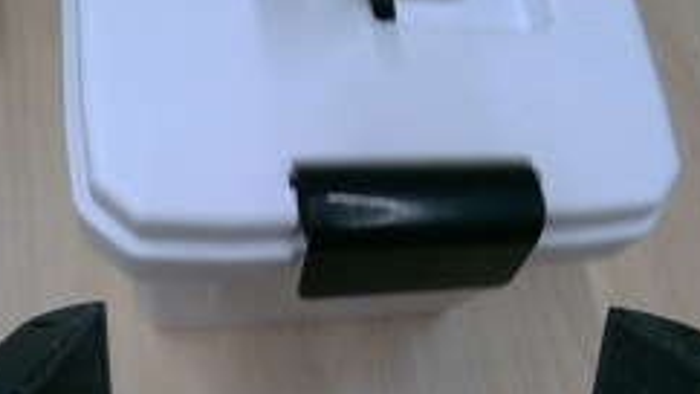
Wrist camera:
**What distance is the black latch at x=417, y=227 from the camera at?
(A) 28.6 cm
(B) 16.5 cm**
B

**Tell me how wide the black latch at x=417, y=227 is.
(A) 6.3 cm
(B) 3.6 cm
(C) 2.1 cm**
B

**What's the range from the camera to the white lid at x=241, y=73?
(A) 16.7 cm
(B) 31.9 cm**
A

